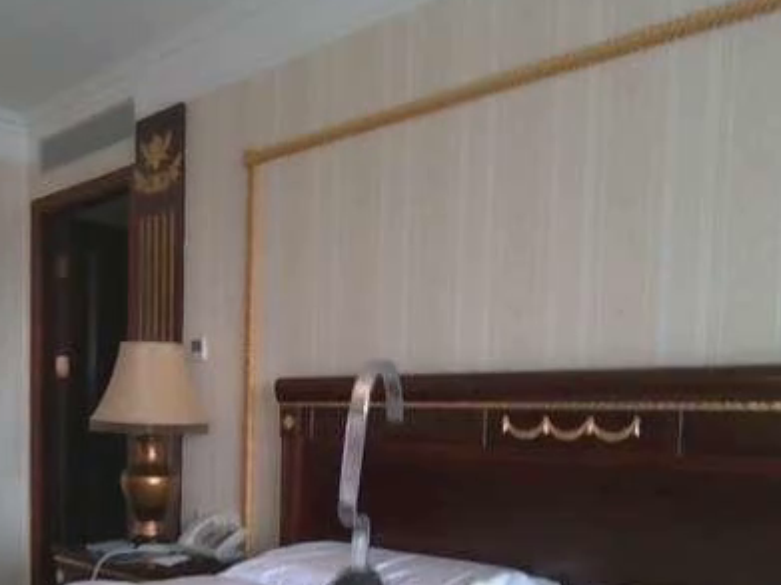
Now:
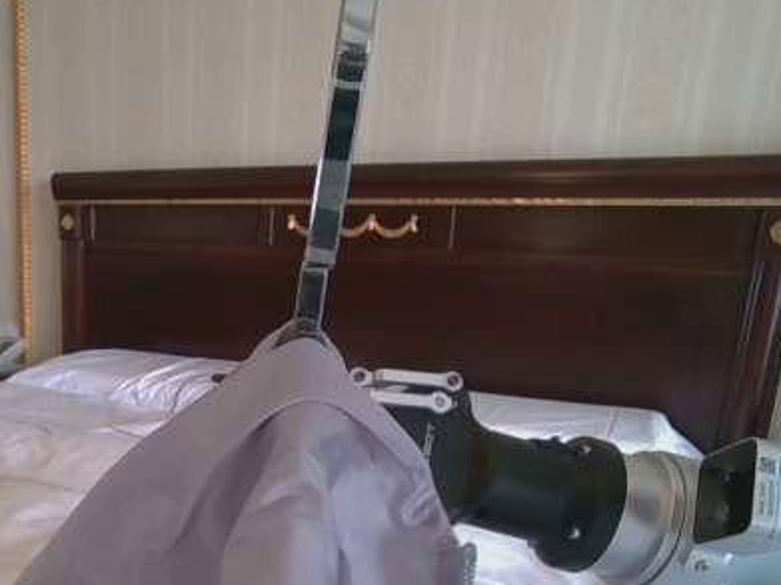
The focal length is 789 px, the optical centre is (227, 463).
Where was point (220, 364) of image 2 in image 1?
[436, 562]
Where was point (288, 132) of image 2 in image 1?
[502, 340]
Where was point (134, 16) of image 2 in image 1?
[354, 244]
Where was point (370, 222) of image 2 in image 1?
[588, 425]
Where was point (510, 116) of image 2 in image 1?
[739, 320]
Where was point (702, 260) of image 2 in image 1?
out of view
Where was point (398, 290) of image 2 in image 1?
[622, 494]
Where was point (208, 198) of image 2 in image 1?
[422, 402]
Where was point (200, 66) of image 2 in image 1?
[414, 284]
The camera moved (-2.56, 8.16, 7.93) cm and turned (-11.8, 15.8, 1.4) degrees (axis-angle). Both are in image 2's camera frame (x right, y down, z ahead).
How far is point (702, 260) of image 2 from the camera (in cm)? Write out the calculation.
Same point in image 1: out of view, so can't triangulate
Depth ≈ 164.4 cm
